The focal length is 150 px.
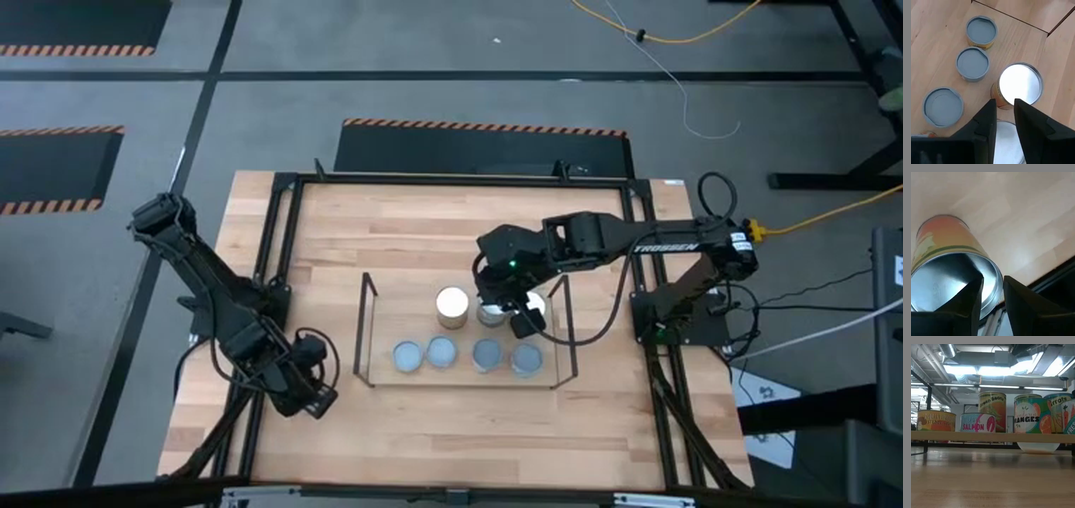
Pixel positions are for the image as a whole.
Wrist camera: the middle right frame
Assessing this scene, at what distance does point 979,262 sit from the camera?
103 mm

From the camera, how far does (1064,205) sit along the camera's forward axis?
0.20 meters

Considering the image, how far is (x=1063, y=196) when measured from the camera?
0.20 meters

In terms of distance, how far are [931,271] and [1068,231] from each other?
0.672ft

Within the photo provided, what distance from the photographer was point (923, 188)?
142mm

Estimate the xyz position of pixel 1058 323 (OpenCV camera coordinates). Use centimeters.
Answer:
(2.0, 2.1, 4.6)

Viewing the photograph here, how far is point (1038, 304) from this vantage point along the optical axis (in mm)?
67

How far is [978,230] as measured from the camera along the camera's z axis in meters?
0.18

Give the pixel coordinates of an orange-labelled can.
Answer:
[944, 250]

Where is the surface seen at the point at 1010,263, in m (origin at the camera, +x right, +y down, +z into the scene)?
(0.025, 0.015, 0.221)

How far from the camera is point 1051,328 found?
0.05 m

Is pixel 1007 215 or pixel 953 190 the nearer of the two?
pixel 953 190

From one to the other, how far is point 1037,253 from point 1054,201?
0.07 m

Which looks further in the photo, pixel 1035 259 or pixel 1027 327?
pixel 1035 259

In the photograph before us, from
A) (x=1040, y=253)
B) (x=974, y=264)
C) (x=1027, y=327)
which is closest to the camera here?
(x=1027, y=327)

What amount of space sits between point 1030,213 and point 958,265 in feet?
0.43

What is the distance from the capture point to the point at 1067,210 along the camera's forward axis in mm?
208

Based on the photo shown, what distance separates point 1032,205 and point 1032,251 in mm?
66
